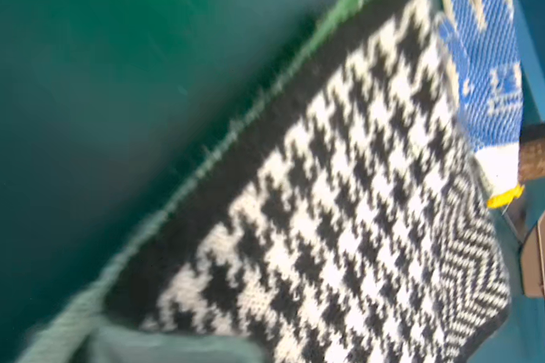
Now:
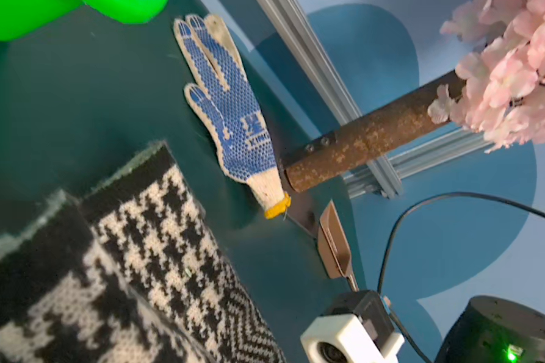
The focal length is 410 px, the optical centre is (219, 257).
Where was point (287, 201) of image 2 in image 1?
[518, 190]
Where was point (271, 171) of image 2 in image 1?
[511, 146]
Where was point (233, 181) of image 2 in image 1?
hidden
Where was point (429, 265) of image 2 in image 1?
out of view
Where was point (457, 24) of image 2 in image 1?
out of view
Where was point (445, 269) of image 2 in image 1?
out of view
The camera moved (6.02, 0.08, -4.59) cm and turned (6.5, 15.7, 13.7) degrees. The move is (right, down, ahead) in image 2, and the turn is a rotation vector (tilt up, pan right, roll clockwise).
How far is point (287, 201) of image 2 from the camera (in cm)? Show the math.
Same point in image 1: (518, 190)
Lens distortion: small
With the camera's turn undone = (518, 190) rotated by (-6.5, -15.7, -13.7) degrees = (354, 196)
Disparity in x = 354 - 287 = 67 px
Pixels from centre = 354 - 219 = 135 px
Depth = (focal length · move right - pixels from centre · move ahead) / disparity = (410 · 6.02 - 135 · (-4.59)) / 67 = (2468.2 - (-619.65)) / 67 = 3087.85 / 67 = 46.1 cm
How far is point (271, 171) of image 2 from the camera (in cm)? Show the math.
Same point in image 1: (511, 146)
Lens distortion: small, but non-square pixels can throw off triangulation
Estimated depth ≈ 43.4 cm
